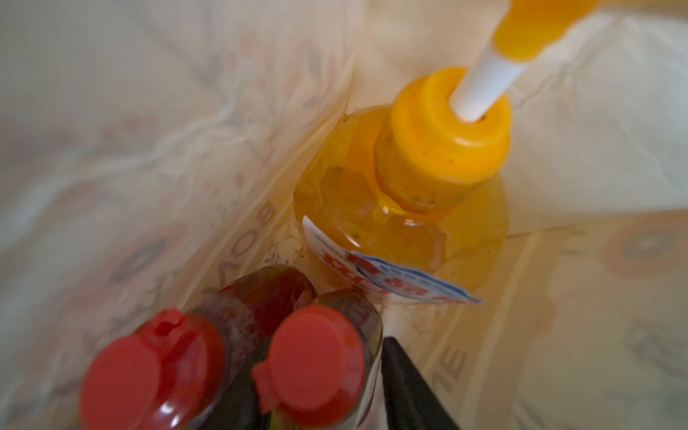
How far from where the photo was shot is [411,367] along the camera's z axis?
0.256ft

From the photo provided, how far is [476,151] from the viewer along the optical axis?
0.209ft

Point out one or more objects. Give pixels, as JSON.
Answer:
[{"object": "red-capped bottle", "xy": [311, 369]}, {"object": "tall orange pump bottle", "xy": [406, 235]}]

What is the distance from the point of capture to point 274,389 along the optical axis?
6.2cm

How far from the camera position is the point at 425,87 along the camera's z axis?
0.063 metres

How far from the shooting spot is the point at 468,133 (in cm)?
6.3

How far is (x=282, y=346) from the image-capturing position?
2.47 inches

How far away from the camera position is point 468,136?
63 mm

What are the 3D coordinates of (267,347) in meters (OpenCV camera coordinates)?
(-0.026, 0.042, 0.085)

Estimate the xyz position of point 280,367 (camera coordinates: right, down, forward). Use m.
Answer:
(-0.015, 0.034, 0.061)

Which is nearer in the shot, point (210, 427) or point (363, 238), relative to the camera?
point (210, 427)

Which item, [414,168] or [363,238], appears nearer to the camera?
[414,168]

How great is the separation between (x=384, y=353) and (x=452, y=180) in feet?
0.203

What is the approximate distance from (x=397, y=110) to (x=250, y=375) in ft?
0.263

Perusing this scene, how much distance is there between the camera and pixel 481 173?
0.066 metres

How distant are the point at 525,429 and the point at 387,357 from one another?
0.212 ft

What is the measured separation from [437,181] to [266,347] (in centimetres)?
7.3
